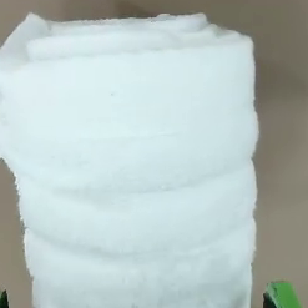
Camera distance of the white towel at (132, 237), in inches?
4.8 inches
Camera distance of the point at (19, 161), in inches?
4.8 inches
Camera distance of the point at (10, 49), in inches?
4.9 inches
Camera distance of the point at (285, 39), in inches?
7.2 inches
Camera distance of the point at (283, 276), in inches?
8.6 inches
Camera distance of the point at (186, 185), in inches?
4.8 inches
